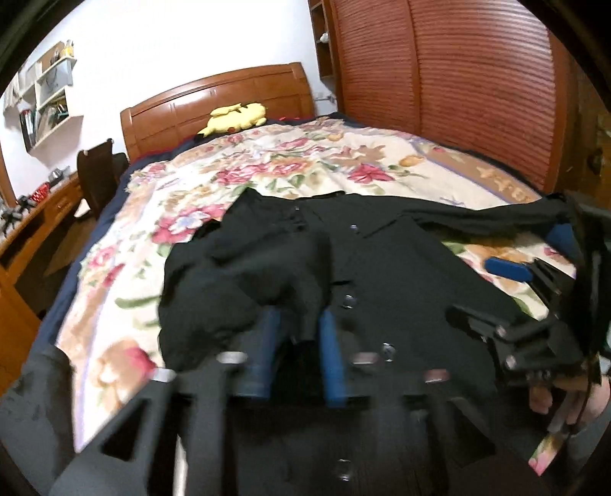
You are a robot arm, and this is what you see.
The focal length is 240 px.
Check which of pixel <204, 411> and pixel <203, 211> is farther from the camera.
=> pixel <203, 211>
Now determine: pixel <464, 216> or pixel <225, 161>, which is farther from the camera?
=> pixel <225, 161>
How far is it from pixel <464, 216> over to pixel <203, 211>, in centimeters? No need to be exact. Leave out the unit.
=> 60
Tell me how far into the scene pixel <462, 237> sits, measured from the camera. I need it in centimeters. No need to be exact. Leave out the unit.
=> 38
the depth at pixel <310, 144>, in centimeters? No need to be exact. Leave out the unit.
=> 96
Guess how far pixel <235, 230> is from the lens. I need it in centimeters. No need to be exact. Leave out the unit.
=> 43
